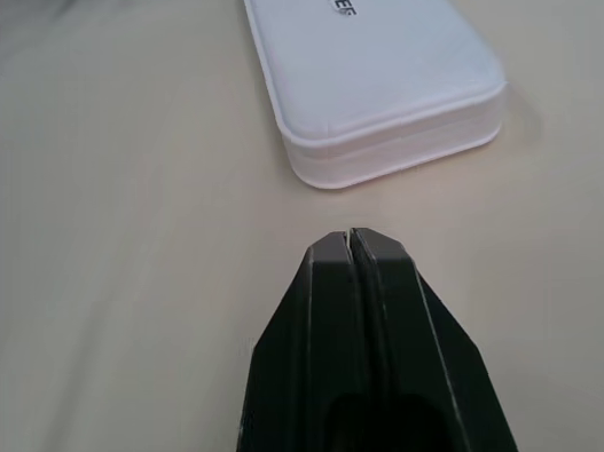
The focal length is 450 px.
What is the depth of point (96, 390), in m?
0.13
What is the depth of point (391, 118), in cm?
13.7
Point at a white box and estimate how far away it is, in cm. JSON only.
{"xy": [385, 84], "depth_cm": 14.5}
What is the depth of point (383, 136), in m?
0.14
